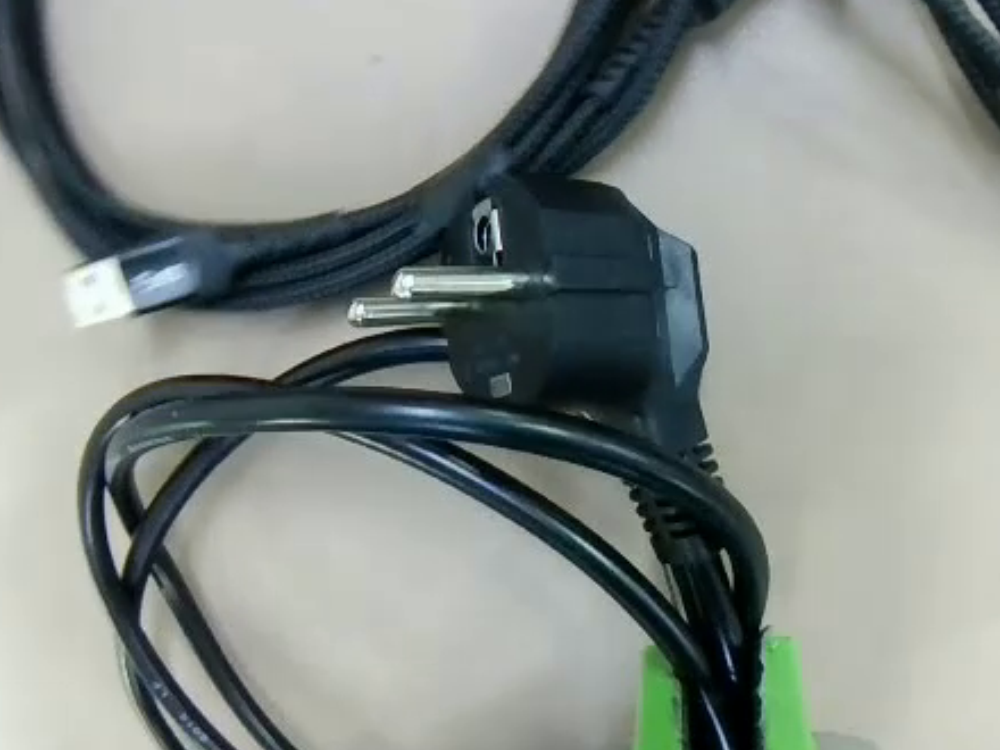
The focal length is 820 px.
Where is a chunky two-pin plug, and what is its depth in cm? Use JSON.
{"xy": [564, 303], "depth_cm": 11.8}
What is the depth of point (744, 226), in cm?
14.2
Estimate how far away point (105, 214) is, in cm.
15.6
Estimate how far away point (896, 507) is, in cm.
15.5
